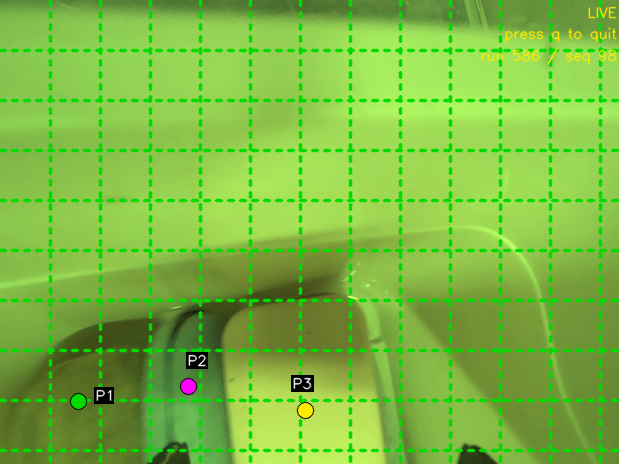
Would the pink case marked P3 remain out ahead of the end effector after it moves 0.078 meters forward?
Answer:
No
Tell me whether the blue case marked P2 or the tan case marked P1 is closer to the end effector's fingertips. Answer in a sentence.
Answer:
Of the blue case marked P2 and the tan case marked P1, the one with less distance to the fingertips is the blue case.
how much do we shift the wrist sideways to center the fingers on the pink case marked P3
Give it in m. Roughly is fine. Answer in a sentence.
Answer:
Lining my fingers up with the pink case marked P3 takes a sideways move of 0.01 meters left.
